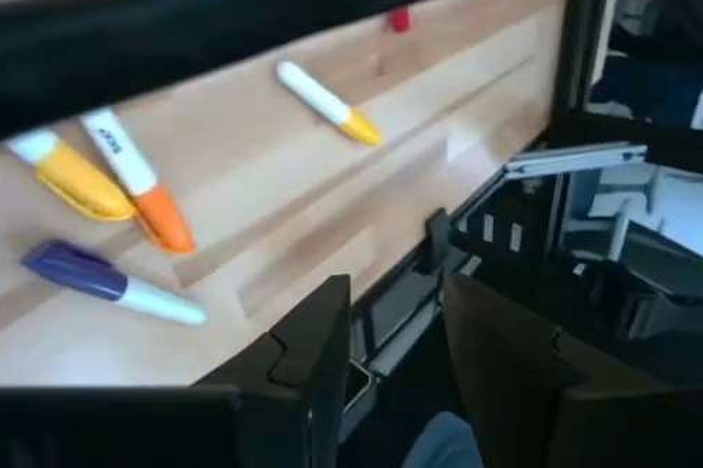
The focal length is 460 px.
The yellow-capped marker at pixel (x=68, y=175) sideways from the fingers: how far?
Estimate: 110 millimetres to the left.
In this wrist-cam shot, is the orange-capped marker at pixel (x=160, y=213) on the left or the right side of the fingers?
Should be left.
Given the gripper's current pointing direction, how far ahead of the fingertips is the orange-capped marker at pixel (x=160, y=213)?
Roughly 79 millimetres ahead of the tips.
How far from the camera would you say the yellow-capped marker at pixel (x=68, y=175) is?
Estimated at 156 millimetres.
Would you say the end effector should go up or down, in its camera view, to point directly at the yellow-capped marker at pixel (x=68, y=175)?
Up, in its own frame.
